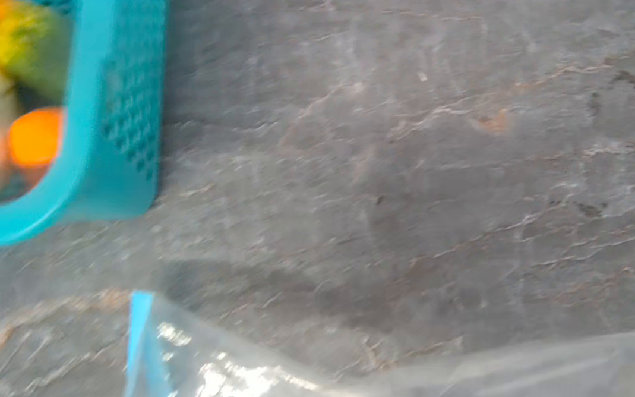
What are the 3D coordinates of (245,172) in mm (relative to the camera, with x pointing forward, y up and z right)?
(243, 14, -44)

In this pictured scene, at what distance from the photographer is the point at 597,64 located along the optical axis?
230 mm

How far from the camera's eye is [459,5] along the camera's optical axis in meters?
0.25

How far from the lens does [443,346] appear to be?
0.660ft

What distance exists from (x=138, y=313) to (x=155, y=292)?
1.5 centimetres

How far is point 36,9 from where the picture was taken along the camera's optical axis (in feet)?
0.79

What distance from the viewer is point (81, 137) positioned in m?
0.14

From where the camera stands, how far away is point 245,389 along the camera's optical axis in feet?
0.69

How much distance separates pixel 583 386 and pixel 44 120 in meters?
0.29

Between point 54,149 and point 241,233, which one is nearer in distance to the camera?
point 54,149

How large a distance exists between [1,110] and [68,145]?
0.12 m

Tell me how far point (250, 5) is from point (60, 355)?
23.5cm

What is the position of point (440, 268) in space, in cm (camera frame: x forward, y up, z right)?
(21.2, -3.6, 6.6)

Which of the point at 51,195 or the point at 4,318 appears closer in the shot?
the point at 51,195

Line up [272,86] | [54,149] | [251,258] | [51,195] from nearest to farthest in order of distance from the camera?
[51,195], [54,149], [251,258], [272,86]

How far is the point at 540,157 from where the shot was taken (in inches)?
8.67

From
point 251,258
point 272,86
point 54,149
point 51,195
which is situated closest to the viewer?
point 51,195

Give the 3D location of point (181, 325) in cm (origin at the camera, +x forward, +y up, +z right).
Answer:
(22.4, -6.9, -7.8)

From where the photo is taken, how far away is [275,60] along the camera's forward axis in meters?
0.26

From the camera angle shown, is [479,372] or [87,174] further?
[479,372]

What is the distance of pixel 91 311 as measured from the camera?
234 mm

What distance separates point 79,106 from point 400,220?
0.16 meters

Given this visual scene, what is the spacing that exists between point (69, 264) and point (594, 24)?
1.111 ft
